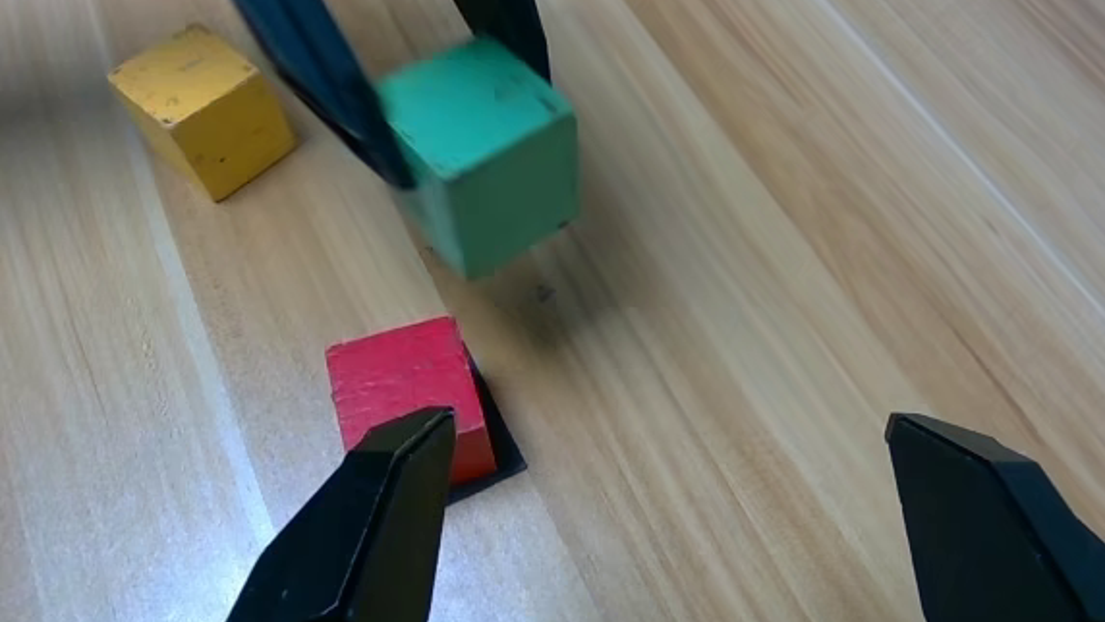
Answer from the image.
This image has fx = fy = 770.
Input: Not the length, the width: how wide is the green block @ (483, 128)?
1) 4.1 cm
2) 7.4 cm
Output: 1)
Input: Now determine: the red block @ (389, 375) or the green block @ (483, 128), which is farther from the camera?
1) the green block
2) the red block
Output: 2)
